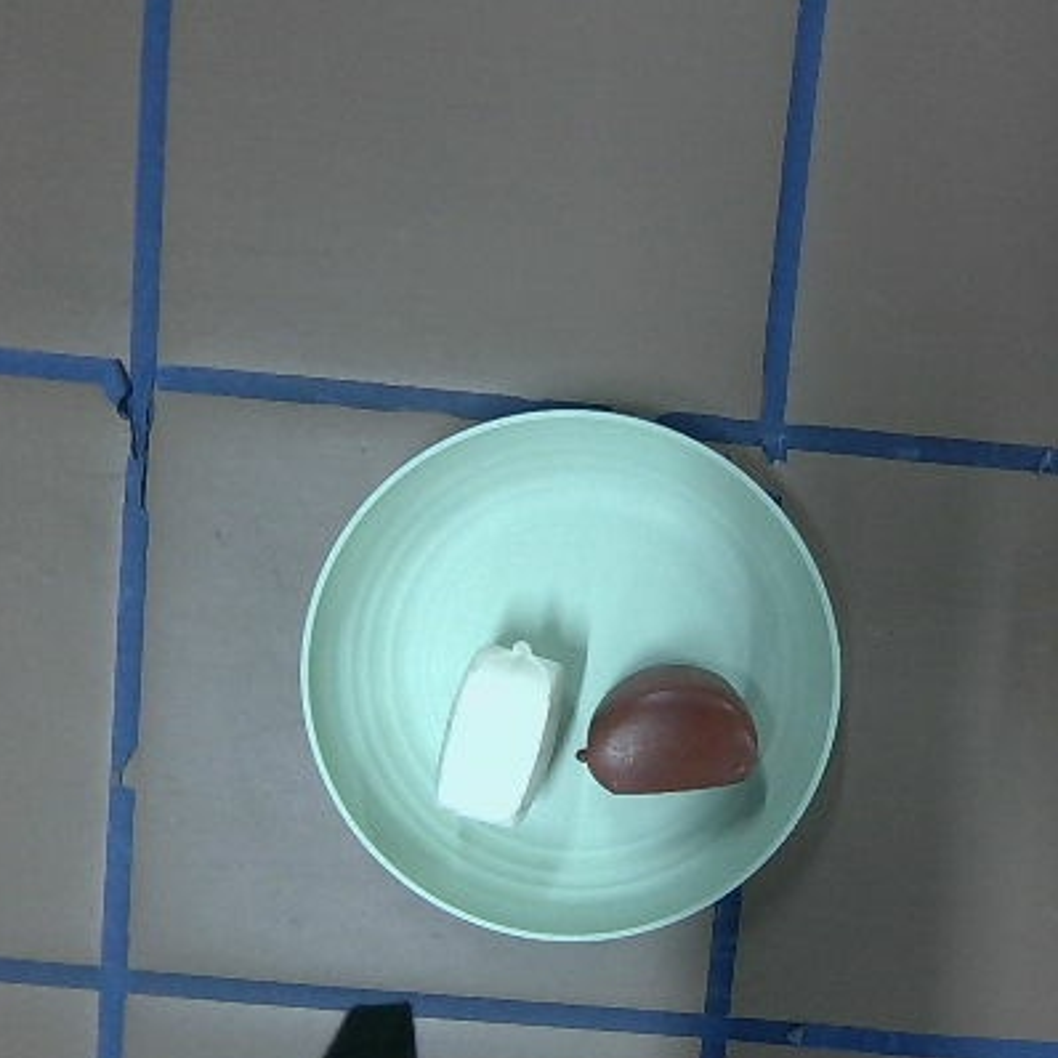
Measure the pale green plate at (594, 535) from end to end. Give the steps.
Physical span ≈ 20.0 cm
Edges: (382, 487), (759, 864)
Span in pixels = √((759 − 382)² + (864 − 487)²) = 533 px
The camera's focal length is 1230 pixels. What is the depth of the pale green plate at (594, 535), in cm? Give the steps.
Distance from the camera = focal length × physical span ÷ span in pixels = 1230 × 20.0 ÷ 533 = 46.2 cm
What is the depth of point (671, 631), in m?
0.483
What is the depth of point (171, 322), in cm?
47.0
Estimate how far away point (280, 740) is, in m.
0.487
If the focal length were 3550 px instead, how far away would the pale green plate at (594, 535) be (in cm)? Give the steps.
Distance from the camera = focal length × physical span ÷ span in pixels = 3550 × 20.0 ÷ 533 = 133.2 cm
